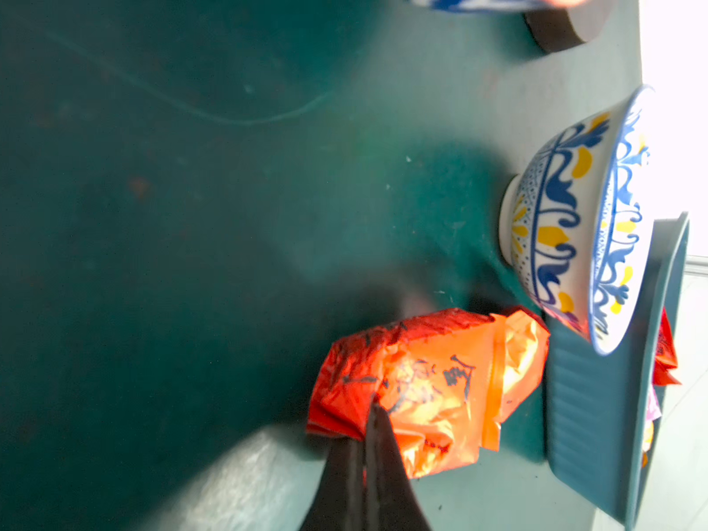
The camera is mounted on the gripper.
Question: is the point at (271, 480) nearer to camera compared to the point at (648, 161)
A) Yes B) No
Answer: A

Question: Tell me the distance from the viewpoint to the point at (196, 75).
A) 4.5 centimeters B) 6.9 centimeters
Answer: B

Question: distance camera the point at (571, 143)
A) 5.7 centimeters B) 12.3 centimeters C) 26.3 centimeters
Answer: B

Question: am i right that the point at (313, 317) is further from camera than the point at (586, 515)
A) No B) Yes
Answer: A

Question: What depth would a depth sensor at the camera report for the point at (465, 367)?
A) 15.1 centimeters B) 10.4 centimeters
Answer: B

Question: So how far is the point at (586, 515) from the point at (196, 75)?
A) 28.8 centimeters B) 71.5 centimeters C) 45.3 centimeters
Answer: B

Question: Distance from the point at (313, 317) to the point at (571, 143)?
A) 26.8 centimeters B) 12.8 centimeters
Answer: B

